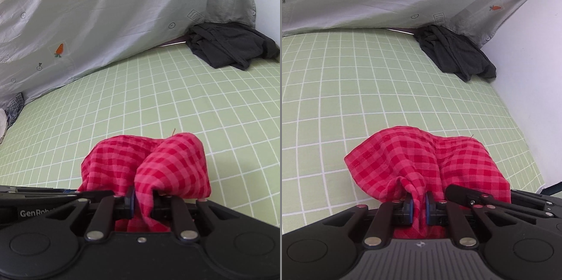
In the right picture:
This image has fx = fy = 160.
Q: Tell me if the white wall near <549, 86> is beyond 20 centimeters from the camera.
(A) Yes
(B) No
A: (A) Yes
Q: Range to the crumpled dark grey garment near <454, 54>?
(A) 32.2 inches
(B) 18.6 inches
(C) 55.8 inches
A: (B) 18.6 inches
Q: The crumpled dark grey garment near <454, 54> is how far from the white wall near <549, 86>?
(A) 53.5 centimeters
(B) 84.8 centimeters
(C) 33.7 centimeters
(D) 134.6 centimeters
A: (C) 33.7 centimeters
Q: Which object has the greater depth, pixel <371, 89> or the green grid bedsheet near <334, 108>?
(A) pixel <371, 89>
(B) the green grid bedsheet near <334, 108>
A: (A) pixel <371, 89>
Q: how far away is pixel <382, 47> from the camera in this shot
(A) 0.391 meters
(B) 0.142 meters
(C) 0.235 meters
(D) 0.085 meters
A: (A) 0.391 meters
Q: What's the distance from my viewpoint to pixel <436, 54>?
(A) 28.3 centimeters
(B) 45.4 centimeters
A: (B) 45.4 centimeters
